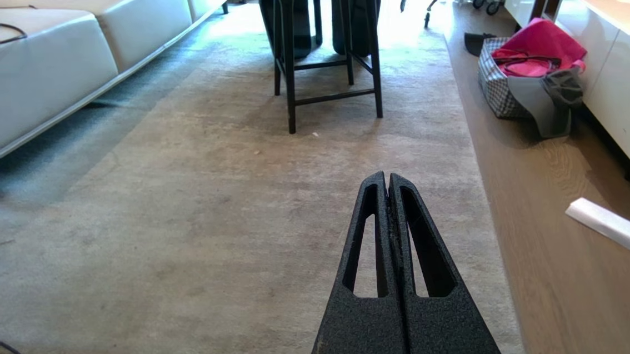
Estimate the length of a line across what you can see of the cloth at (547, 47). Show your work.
Physical span ≈ 38.0 cm
Opposite edges: (500, 47), (583, 47)
Span in the image = 583 - 500 = 83 px
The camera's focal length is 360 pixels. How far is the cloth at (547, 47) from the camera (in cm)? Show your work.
Depth = focal length × physical span / span in the image = 360 × 38.0 / 83 = 164.8 cm
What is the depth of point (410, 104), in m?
1.684
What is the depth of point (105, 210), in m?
1.141
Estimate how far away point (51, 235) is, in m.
1.062
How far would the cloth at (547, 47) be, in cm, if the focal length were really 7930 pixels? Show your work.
Depth = focal length × physical span / span in the image = 7930 × 38.0 / 83 = 3630.6 cm
